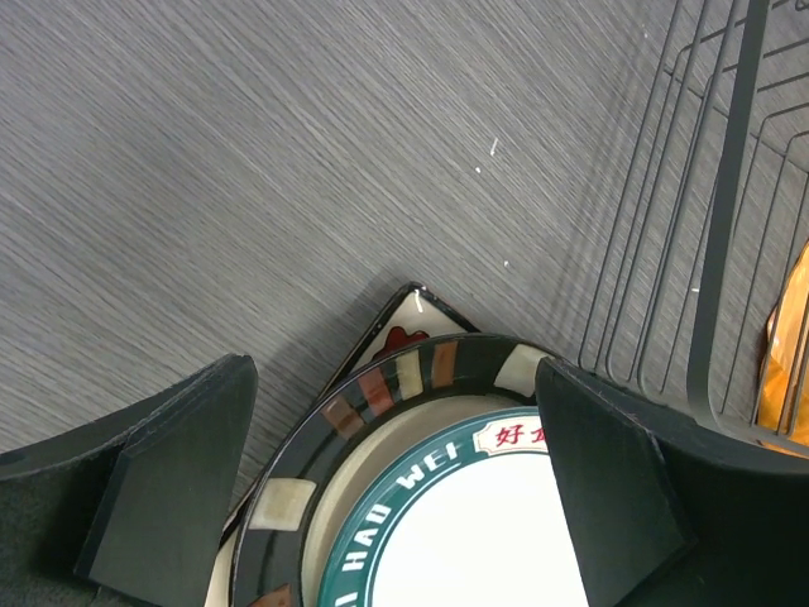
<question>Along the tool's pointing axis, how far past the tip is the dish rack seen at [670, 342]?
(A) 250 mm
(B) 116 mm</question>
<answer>B</answer>
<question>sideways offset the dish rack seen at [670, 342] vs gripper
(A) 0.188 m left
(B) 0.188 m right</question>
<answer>B</answer>
